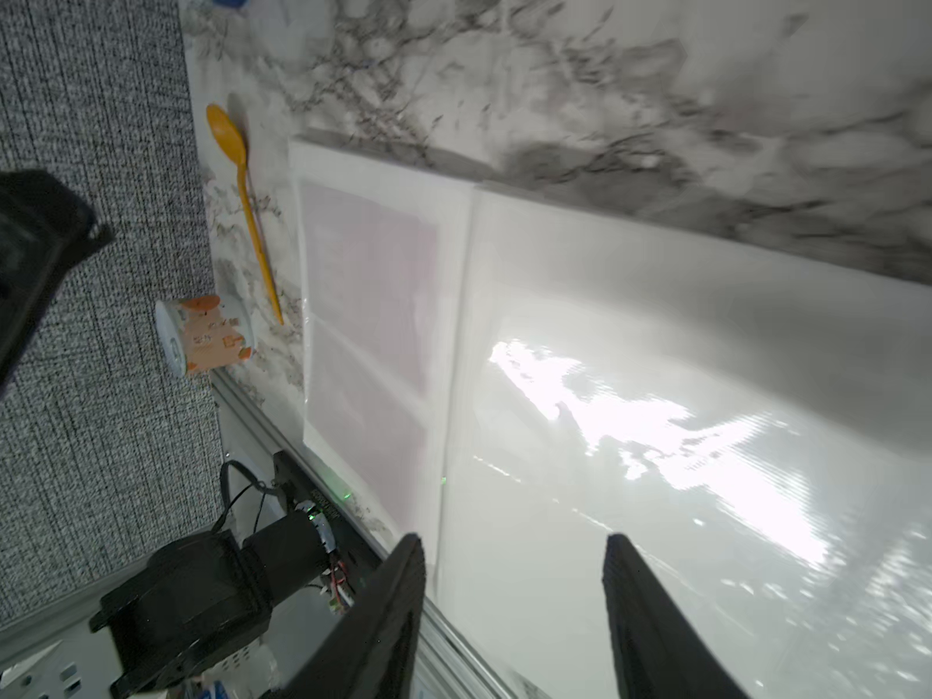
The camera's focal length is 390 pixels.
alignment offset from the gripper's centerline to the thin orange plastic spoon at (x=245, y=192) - left: 24.6 centimeters, up: 4.1 centimeters
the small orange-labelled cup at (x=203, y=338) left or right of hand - left
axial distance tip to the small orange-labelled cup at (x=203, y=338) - 28.2 centimeters
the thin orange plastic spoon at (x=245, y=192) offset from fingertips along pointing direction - 30.6 centimeters
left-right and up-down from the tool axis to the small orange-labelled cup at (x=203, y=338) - left: 31.2 centimeters, down: 8.5 centimeters
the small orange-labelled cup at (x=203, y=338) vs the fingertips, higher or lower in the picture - higher
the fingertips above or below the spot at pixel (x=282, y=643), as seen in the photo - above
